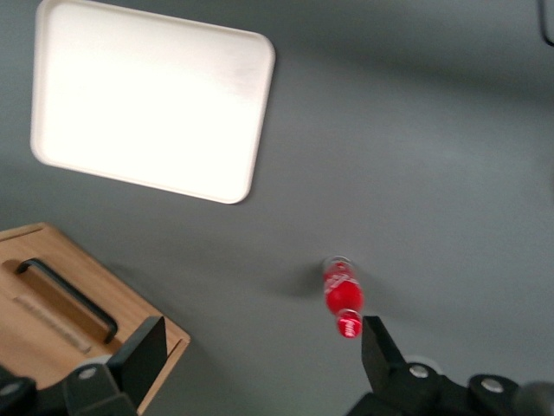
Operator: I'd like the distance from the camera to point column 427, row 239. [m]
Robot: 0.557
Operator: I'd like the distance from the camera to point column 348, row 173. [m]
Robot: 0.549
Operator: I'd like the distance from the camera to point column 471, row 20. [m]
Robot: 0.496
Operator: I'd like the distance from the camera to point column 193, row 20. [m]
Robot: 0.524
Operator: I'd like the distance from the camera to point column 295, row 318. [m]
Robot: 0.602
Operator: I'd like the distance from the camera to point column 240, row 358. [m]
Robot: 0.626
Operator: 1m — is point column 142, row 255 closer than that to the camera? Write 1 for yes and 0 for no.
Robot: 1
